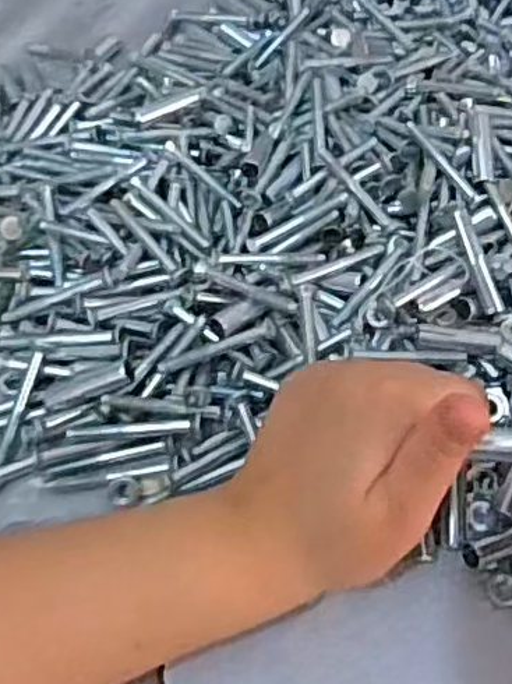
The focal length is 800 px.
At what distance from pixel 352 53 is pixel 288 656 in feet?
1.02

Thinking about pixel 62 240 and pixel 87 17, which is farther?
pixel 87 17

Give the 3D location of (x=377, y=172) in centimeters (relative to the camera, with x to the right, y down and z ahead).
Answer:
(6.2, -8.7, 40.1)

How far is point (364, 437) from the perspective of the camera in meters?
0.28

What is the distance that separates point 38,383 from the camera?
381 mm

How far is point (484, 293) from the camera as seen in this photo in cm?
37.0

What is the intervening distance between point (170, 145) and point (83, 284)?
9.1 cm

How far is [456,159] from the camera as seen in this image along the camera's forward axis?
38.3 cm

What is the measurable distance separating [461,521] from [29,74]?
366 mm

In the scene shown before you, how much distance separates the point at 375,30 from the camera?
1.549 ft

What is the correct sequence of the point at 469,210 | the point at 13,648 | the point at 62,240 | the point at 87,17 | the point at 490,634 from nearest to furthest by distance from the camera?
the point at 13,648 < the point at 490,634 < the point at 469,210 < the point at 62,240 < the point at 87,17

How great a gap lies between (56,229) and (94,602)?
19.9 centimetres

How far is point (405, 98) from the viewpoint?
42.5cm

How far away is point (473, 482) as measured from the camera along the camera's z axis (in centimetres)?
35.0

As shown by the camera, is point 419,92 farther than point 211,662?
Yes

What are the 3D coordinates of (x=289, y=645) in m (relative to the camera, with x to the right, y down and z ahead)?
(0.014, 0.114, 0.329)

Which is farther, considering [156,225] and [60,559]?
[156,225]

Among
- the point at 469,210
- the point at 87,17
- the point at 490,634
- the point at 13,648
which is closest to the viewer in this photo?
the point at 13,648

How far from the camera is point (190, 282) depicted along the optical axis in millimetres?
397

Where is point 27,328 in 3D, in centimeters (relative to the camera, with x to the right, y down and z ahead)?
(-10.8, -0.8, 40.2)

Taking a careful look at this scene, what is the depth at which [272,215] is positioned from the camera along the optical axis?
0.41m

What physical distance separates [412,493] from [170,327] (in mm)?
157
